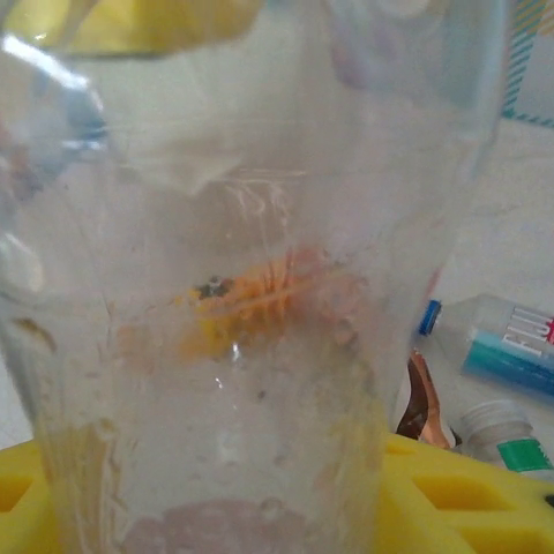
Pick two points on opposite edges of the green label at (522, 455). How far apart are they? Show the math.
Real span ~ 2.5 cm
Edge pixels: (502, 457), (544, 453)
Span in pixels = sqrt((544 - 502)**2 + (457 - 453)**2) = 42 px
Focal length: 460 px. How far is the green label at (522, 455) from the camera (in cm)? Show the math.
Distance = focal length * real span / span in pixels = 460 * 2.5 / 42 = 27.4 cm
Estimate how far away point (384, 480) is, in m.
0.07
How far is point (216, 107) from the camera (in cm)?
23.1
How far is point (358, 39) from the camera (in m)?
0.28
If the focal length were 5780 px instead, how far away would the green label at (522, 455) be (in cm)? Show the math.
Distance = focal length * real span / span in pixels = 5780 * 2.5 / 42 = 344.0 cm
